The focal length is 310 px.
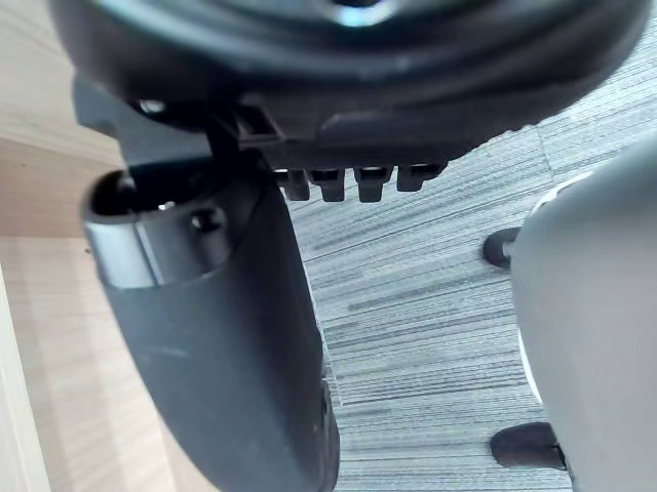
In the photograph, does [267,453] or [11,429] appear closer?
[267,453]

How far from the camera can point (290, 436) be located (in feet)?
0.218

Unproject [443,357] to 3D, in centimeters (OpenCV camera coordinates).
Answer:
(19.9, 19.7, 57.0)

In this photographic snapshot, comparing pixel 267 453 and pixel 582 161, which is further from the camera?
pixel 582 161

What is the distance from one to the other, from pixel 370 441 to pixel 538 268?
616mm

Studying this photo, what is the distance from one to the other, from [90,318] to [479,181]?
0.827 m

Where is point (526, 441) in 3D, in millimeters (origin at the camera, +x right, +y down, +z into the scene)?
(319, 320, 516)

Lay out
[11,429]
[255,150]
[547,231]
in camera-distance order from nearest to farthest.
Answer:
[255,150], [547,231], [11,429]

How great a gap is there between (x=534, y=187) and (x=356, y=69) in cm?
57.6

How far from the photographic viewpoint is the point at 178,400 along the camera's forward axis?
2.25 inches

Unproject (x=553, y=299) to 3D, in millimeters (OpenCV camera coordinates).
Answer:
(91, 20, 128)

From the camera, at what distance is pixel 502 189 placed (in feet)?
1.737

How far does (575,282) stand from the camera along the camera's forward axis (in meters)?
0.117

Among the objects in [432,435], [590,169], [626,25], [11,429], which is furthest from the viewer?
[432,435]

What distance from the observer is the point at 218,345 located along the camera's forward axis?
53mm

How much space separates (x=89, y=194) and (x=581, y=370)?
16.4cm

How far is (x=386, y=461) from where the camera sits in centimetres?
61.1

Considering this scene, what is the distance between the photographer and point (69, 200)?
0.508 meters

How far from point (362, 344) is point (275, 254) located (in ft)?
1.976

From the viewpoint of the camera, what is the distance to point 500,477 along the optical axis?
1.762 feet

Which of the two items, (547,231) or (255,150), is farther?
(547,231)

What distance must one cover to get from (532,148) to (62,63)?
63.3 cm

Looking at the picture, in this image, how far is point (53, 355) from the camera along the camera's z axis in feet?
1.874
